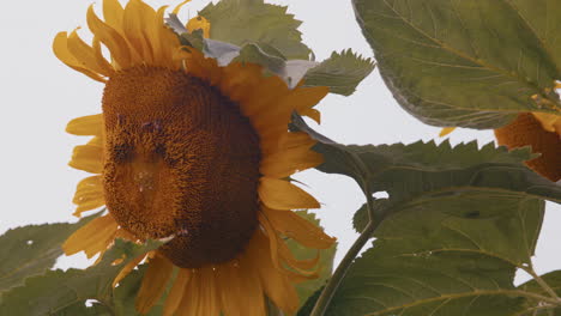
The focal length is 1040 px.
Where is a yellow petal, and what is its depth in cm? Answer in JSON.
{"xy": [299, 229], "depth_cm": 85.5}
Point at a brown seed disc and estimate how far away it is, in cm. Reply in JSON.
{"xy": [180, 165], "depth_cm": 84.7}
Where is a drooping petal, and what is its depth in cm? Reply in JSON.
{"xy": [284, 195], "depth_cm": 83.0}
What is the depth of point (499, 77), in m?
0.885
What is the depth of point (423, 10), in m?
0.856
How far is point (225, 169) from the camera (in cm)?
84.3
